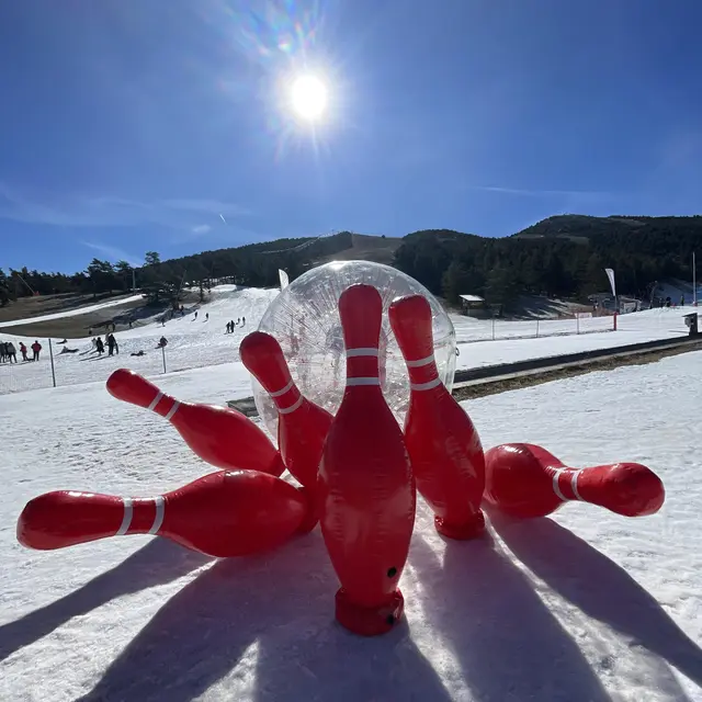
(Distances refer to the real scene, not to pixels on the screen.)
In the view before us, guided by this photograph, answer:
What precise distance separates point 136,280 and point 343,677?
7628 centimetres

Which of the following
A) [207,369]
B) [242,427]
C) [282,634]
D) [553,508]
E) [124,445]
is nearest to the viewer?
[282,634]

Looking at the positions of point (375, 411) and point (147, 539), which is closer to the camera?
point (375, 411)

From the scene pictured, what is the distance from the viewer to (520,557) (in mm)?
2400

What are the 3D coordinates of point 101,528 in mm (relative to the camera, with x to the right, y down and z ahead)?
(-1074, 763, 1982)

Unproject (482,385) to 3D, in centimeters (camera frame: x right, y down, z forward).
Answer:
(224, 59, 788)

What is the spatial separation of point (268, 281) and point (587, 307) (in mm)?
43001

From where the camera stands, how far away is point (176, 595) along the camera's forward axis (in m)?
2.22

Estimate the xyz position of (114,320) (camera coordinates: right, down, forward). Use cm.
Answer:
(-2303, -294, 4488)

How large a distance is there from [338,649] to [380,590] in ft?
0.88

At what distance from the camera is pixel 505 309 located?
47.4m

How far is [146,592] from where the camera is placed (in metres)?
2.26

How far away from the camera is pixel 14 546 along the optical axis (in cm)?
279

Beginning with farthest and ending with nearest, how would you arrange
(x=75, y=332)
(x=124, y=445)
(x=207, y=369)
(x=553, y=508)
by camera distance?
(x=75, y=332), (x=207, y=369), (x=124, y=445), (x=553, y=508)

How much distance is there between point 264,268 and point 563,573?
228 ft

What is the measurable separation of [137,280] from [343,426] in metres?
76.1

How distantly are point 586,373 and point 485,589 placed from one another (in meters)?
7.66

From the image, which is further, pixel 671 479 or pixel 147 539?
pixel 671 479

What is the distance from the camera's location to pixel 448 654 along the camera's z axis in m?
1.77

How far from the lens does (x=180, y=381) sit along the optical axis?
971 cm

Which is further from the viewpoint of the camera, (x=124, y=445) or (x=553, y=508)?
(x=124, y=445)

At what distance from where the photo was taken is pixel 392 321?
93.4 inches

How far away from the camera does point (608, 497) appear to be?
2.00 meters
